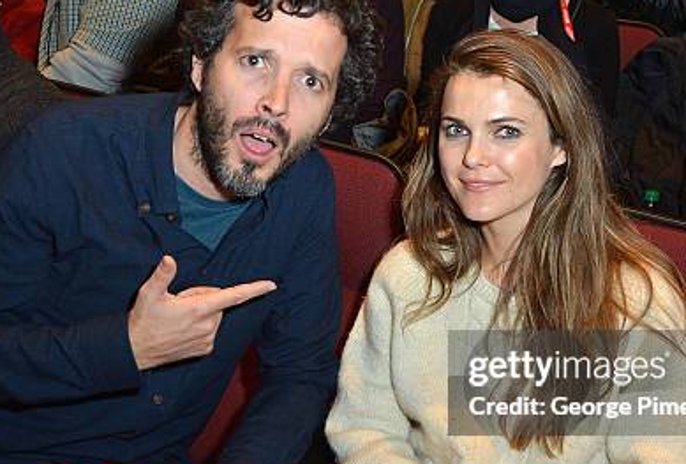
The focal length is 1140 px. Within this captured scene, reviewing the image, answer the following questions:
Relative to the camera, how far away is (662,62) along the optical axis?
110 inches

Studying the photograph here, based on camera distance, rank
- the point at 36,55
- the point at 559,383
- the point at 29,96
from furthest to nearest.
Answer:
the point at 36,55 > the point at 29,96 > the point at 559,383

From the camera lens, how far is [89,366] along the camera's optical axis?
157cm

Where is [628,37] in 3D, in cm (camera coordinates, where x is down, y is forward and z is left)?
(-54, 316, -79)

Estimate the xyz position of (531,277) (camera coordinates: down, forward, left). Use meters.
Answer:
(0.07, 1.68, -0.28)

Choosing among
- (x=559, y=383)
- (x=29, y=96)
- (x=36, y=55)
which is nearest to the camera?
(x=559, y=383)

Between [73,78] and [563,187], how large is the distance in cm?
156

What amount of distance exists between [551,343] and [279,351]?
0.44 m

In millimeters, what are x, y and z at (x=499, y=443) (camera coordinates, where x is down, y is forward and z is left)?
(311, 1669, -231)

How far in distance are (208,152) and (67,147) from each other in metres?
0.21

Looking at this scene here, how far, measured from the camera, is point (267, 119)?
5.44 ft

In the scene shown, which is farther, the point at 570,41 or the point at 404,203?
the point at 570,41

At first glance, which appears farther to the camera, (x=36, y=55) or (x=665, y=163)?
(x=36, y=55)

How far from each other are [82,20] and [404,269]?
152 centimetres

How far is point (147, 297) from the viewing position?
1.53 meters

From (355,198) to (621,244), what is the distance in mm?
488

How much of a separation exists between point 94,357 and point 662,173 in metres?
1.58

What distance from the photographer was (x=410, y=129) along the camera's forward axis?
276 centimetres

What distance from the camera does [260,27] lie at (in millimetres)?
1697

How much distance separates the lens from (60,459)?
1.75 m

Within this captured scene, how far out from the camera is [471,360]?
1.72 metres

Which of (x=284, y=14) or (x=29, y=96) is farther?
(x=29, y=96)

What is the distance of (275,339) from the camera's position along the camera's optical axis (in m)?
1.84
